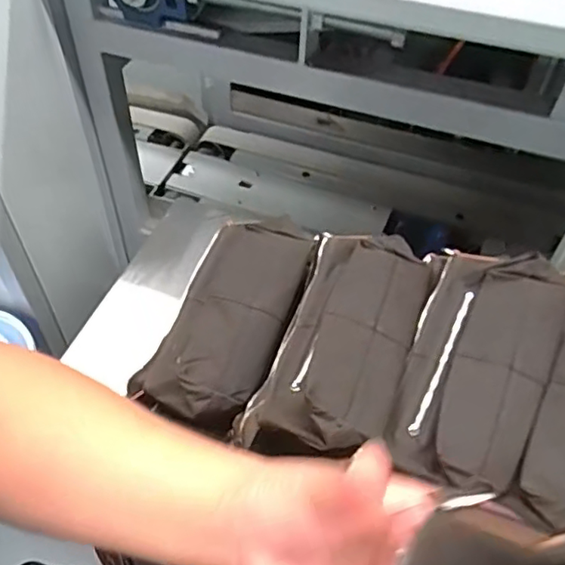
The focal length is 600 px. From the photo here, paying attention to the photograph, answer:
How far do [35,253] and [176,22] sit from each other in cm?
53.5

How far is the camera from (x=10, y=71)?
100.0 centimetres

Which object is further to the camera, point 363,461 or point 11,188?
point 11,188

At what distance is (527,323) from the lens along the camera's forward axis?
0.57 metres

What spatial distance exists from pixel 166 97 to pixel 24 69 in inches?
21.56

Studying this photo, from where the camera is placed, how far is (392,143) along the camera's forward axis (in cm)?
137.4

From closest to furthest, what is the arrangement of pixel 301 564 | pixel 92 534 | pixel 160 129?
1. pixel 301 564
2. pixel 92 534
3. pixel 160 129

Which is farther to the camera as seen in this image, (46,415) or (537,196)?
(537,196)

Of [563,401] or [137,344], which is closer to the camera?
[563,401]

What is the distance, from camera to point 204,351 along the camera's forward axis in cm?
60.1

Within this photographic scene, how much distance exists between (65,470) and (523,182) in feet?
3.91

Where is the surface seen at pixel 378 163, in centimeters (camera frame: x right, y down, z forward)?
(20.9, -26.3, 138.9)

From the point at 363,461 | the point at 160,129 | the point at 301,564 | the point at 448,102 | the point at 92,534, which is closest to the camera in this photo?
the point at 363,461

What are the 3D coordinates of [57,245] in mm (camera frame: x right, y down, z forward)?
(-447, -74, 1154)

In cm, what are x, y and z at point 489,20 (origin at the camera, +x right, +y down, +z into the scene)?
(21.3, -27.0, 66.9)

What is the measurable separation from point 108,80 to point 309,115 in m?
0.54

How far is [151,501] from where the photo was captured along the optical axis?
317mm

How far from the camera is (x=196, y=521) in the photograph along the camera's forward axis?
31.2 cm

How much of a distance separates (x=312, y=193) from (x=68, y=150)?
54.8 centimetres

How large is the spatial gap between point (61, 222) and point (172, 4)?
0.49 meters

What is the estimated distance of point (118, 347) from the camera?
853mm

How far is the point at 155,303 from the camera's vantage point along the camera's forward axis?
2.846 ft

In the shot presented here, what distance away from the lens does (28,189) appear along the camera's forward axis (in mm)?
1109
